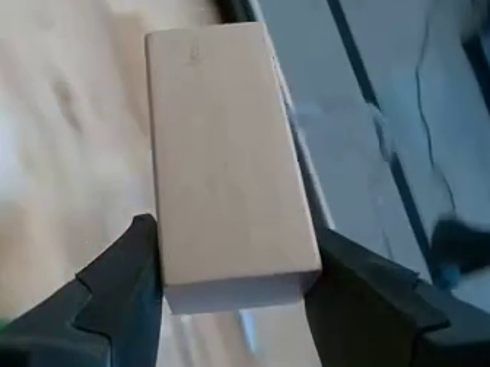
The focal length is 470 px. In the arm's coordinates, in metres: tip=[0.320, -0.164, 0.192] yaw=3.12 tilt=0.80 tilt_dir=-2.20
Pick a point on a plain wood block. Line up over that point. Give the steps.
Plain wood block: pixel (228, 156)
Going straight down, the gripper lands at: (31, 268)
Gap right in the picture ≈ -0.011 m (measured in the arm's xy plane; from this camera angle, the point appears right of the landing spot)
Gap up in the picture ≈ 0.015 m
Picture right, in the arm's axes = (cos(yaw), sin(yaw)) = (cos(3.12), sin(3.12)) = (-1.000, 0.022)
Picture up, in the arm's axes = (-sin(yaw), cos(yaw)) = (-0.022, -1.000)
Move = gap right × picture right + gap up × picture up = -0.011 × (-1.000, 0.022) + 0.015 × (-0.022, -1.000) = (0.011, -0.015) m
Target = tip + move = (0.320, -0.164) + (0.011, -0.015) = (0.331, -0.179) m
Length of the move = √(0.011² + (-0.015)²) = 0.019 m
Lined up to begin with (within 0.02 m)? 0.019 < 0.02, so yes
